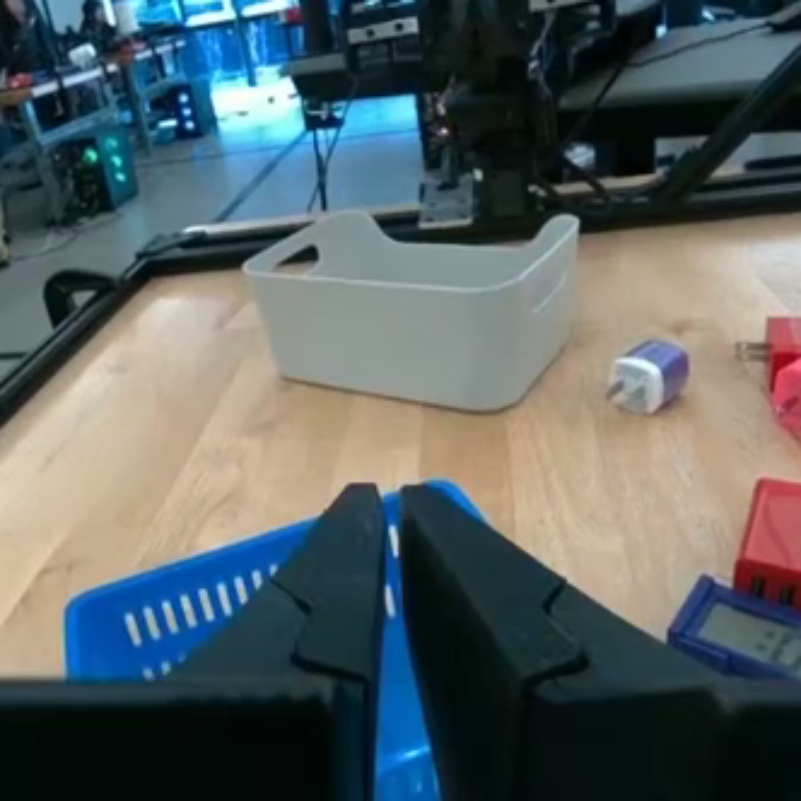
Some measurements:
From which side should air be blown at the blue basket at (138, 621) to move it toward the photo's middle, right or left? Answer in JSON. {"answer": "left"}
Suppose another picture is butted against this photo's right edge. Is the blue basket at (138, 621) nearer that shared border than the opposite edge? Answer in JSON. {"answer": "no"}
